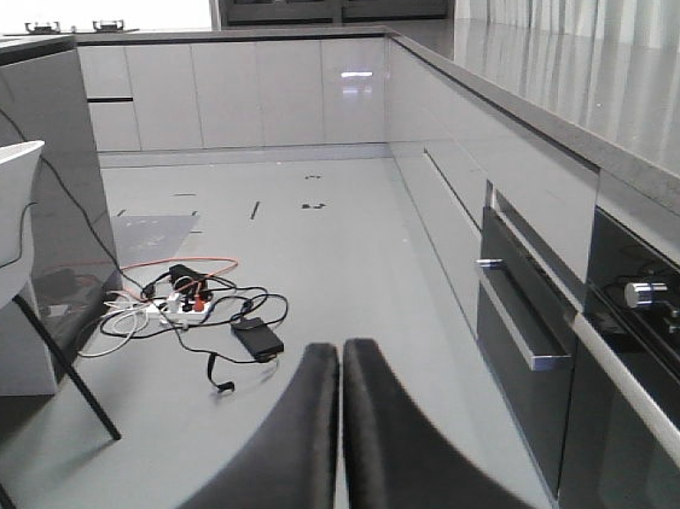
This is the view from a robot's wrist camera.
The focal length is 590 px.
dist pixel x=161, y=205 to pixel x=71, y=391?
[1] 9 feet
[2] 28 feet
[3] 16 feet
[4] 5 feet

4

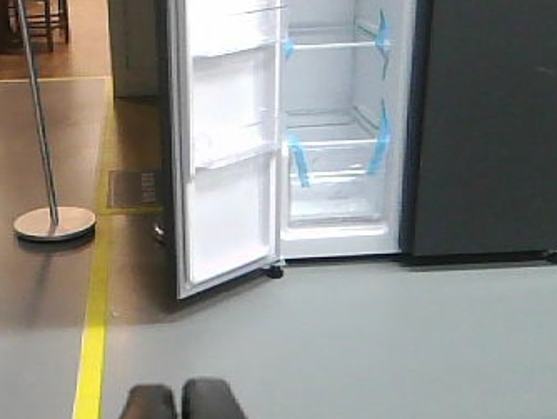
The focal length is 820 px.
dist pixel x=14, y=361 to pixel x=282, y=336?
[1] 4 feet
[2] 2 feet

2

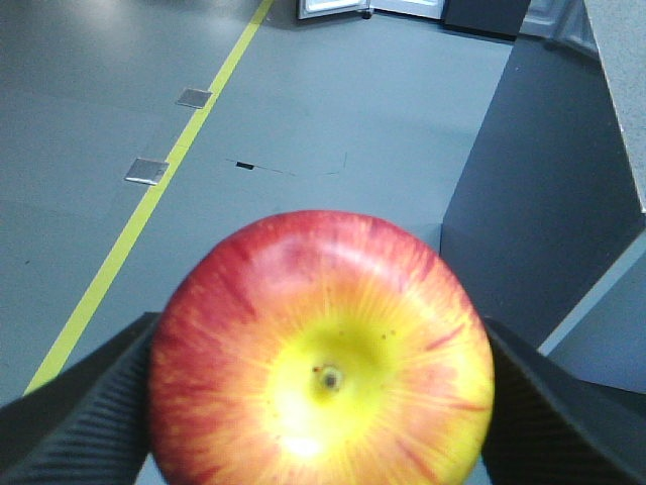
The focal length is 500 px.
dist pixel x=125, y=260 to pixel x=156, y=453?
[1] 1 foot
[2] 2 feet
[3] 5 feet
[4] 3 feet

3

